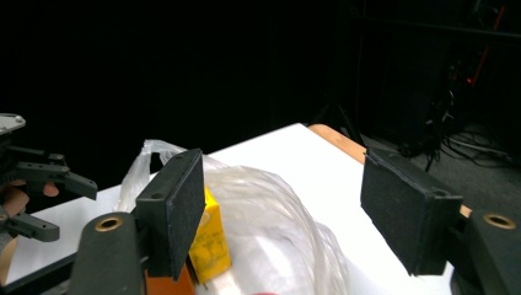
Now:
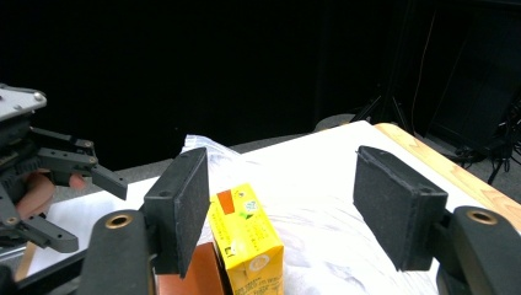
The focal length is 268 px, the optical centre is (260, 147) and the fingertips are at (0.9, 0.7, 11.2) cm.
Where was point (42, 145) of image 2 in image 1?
[19, 160]
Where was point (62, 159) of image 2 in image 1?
[38, 169]
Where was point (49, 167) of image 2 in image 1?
[26, 178]
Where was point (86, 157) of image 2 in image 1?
[59, 167]
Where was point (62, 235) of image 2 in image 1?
[46, 225]
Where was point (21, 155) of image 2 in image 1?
[3, 168]
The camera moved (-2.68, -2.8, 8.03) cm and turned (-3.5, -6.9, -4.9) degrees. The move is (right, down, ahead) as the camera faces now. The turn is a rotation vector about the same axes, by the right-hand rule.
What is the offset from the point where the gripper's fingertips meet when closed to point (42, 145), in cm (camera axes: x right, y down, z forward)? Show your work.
Match in image 1: (19, 160)
Lens distortion: small
Corrected for the turn = (19, 160) rotated by (3.5, 6.9, 4.9) degrees = (72, 126)
Shift in x = 72 - 42 = 30 px
Pixels from centre = 72 - 260 = -188 px
Depth = (focal length * move right - pixels from centre * move ahead) / shift = (268 * (-2.68) - (-188) * 8.03) / 30 = (-718.24 - (-1509.64)) / 30 = 791.4 / 30 = 26.4 cm
Right of the camera: about -21.7 cm
Down from the camera: about -0.2 cm
Offset = (right, down, depth) - fingertips = (-21.7, -0.2, 26.4) - (0.9, 0.7, 11.2) = (-22.6, -0.9, 15.2) cm
Between the fingers? no
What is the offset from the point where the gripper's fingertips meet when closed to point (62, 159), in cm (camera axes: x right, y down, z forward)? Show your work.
Match in image 1: (38, 169)
Lens distortion: small
Corrected for the turn = (38, 169) rotated by (3.5, 6.9, 4.9) degrees = (88, 135)
Shift in x = 88 - 62 = 26 px
Pixels from centre = 88 - 260 = -172 px
Depth = (focal length * move right - pixels from centre * move ahead) / shift = (268 * (-2.68) - (-172) * 8.03) / 26 = (-718.24 - (-1381.16)) / 26 = 662.92 / 26 = 25.5 cm
Right of the camera: about -19.0 cm
Down from the camera: about 1.1 cm
Offset = (right, down, depth) - fingertips = (-19.0, 1.1, 25.5) - (0.9, 0.7, 11.2) = (-19.9, 0.4, 14.3) cm
Between the fingers? no
